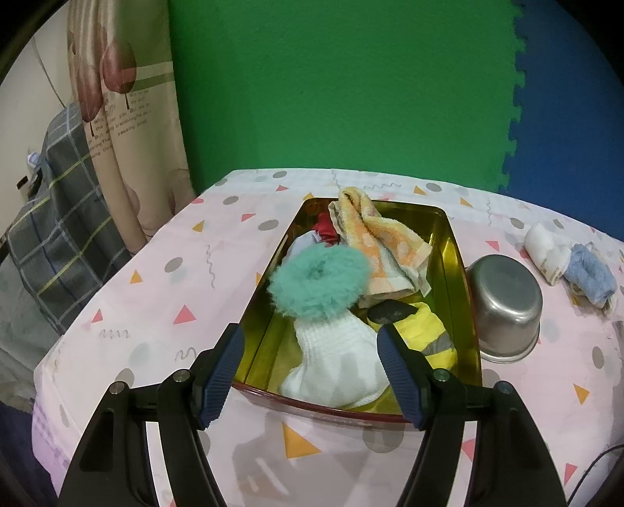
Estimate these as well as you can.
Query: What is the distance between the camera and pixel column 290, row 410?
Result: ~14.9 cm
Query: Which would the camera see as farther away: the gold tin near column 464, row 281 or pixel column 330, row 217?
Result: Pixel column 330, row 217
Query: Check whether the distance from the camera to pixel column 293, row 350 is below 10 cm. True or false?
Result: False
Query: how far away is pixel column 202, row 442 from the camera in this shot
Result: ~14.2 cm
Query: Distance of pixel column 273, row 284 from the lens?
Result: ~18.9 cm
Query: Does the gap between the lens and pixel column 398, row 132 exceed 86 cm? True or false?
Result: False
Query: What is the depth value of pixel column 469, row 308?
Result: ~15.7 cm
